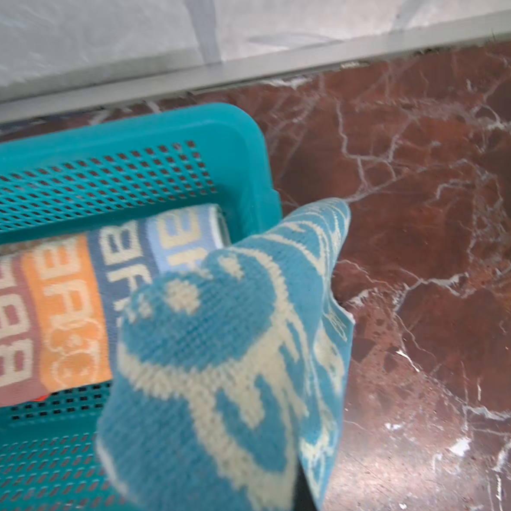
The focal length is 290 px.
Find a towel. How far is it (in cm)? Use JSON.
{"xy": [33, 304], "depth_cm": 27.2}
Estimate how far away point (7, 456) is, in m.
0.275
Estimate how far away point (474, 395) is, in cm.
28.6
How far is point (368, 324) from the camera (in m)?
0.294
